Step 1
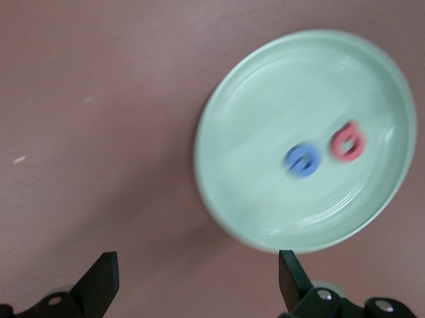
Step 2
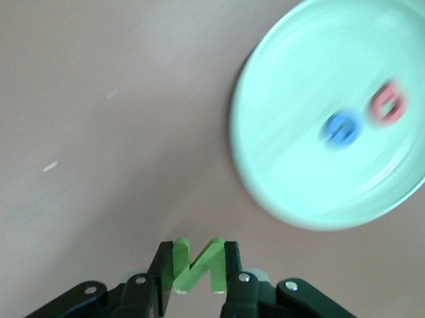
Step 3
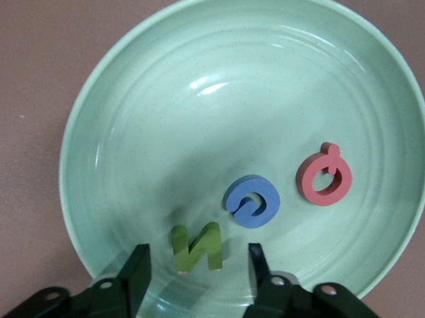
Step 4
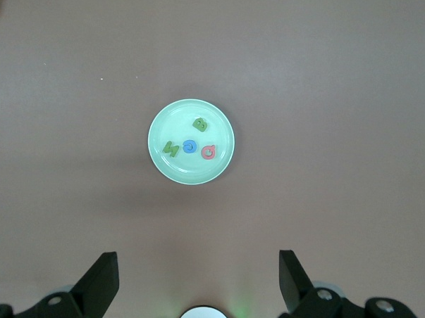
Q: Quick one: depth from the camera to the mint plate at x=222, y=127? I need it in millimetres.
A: about 633 mm
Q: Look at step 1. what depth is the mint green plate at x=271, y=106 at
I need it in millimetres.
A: about 245 mm
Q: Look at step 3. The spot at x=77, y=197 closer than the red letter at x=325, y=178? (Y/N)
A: Y
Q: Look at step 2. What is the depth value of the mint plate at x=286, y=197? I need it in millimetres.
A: about 244 mm
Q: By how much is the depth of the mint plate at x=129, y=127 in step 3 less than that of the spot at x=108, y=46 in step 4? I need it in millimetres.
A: 465 mm
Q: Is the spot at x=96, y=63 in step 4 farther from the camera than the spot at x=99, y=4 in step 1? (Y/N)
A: Y
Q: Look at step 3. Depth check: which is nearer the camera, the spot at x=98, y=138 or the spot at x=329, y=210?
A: the spot at x=98, y=138
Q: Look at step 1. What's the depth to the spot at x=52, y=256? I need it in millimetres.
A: about 267 mm
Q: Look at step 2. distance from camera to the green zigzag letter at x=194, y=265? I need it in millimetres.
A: about 149 mm
